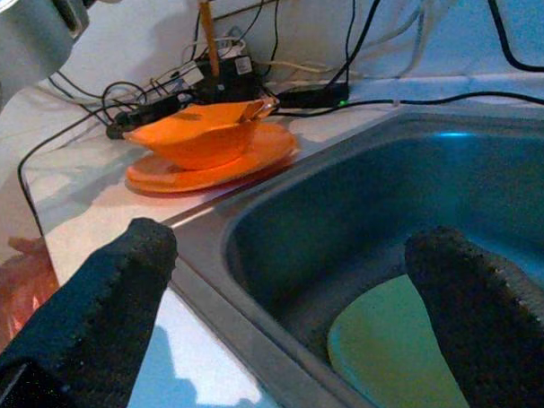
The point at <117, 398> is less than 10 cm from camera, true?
Yes

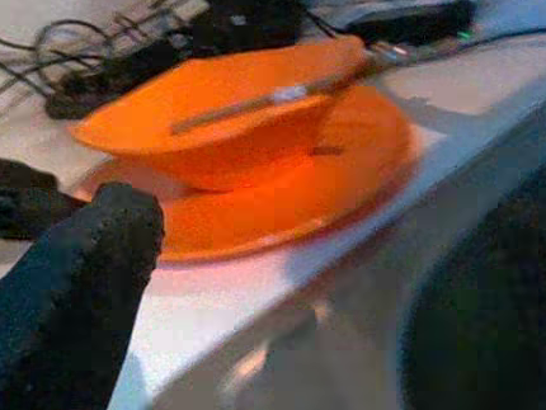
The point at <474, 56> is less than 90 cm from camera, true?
Yes

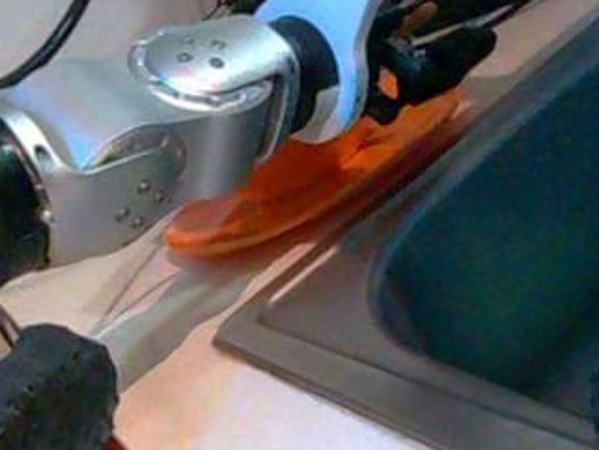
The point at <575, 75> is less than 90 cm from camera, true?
Yes

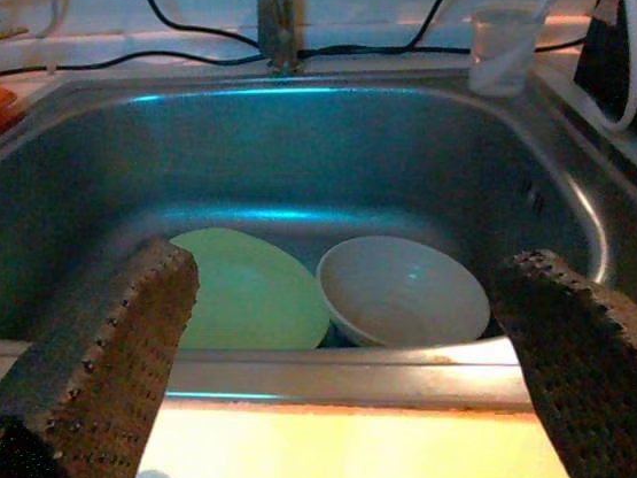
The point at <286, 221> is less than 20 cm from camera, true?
No

